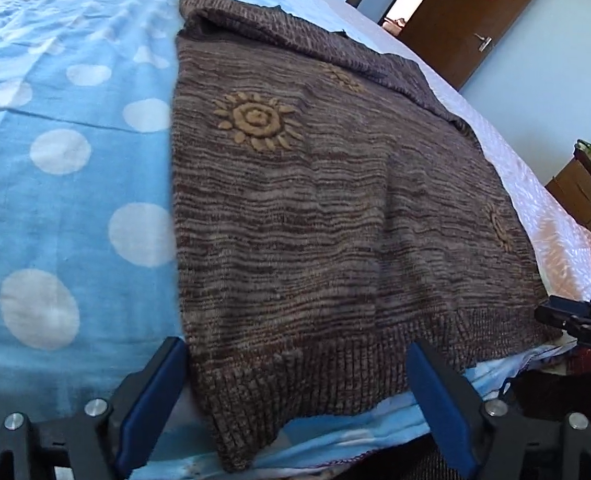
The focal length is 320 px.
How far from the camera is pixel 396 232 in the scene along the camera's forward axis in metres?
0.190

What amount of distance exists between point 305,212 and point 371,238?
0.036 metres

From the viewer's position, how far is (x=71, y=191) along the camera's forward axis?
10.9 centimetres

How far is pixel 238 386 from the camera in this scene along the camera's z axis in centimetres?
10.8

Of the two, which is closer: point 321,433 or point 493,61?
point 321,433

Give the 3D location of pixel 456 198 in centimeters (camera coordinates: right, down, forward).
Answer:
(14.5, -3.9, 26.1)

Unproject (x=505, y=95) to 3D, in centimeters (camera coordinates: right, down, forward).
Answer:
(155.4, -110.5, 183.0)

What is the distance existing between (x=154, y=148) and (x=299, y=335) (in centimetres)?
11.1

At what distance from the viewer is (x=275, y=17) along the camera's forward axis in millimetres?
354

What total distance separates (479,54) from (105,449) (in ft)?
9.175

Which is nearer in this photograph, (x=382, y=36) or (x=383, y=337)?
(x=383, y=337)

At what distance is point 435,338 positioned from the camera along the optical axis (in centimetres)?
17.2

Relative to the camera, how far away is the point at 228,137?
6.53 inches

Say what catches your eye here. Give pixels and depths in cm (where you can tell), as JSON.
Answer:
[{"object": "blue dotted cover", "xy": [18, 152]}, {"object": "brown knitted sweater", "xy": [332, 215], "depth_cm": 16.5}, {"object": "brown door", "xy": [478, 16], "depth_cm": 180.0}]

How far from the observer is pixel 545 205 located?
0.470 meters

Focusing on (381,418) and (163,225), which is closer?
(163,225)

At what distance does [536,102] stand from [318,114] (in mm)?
2351

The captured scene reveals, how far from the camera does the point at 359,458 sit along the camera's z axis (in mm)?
135
